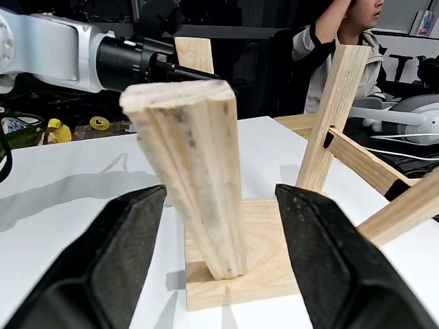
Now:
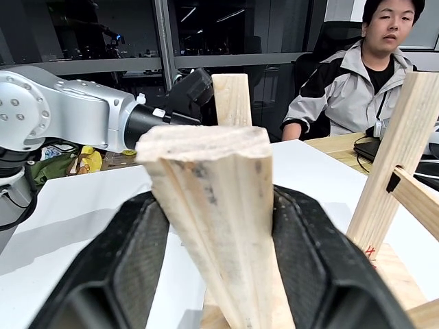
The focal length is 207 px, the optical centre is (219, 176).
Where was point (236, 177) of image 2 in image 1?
moved
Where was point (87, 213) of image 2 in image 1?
[62, 179]
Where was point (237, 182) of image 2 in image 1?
moved
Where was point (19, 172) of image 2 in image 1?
out of view
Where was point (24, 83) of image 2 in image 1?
out of view
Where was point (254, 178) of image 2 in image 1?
moved
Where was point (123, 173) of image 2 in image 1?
[98, 142]
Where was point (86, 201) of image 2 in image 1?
[60, 168]
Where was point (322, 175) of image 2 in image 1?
[284, 148]
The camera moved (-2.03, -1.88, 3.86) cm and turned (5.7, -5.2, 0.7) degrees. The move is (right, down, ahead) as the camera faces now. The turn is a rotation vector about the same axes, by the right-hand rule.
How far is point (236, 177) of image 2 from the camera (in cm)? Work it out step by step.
Same point in image 1: it moved, so can't triangulate
Depth by eye ~ 7.0 cm
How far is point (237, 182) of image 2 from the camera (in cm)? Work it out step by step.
Same point in image 1: it moved, so can't triangulate
Depth by eye ~ 7.1 cm
